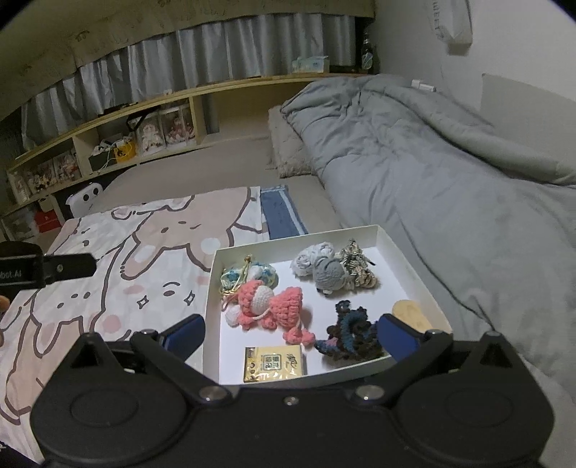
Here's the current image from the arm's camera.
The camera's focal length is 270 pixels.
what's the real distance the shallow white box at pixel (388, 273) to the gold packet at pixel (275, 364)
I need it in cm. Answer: Around 26.1 centimeters, point to point.
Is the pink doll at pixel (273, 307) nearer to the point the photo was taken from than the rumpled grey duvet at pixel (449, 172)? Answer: yes
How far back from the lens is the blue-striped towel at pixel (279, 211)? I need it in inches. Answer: The camera is 25.6 inches from the blue-striped towel at pixel (279, 211).
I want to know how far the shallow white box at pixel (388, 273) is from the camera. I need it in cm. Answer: 45.4 centimeters, roughly.
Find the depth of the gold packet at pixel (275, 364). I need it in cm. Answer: Maybe 30.4 centimeters.
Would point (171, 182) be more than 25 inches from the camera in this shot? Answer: yes
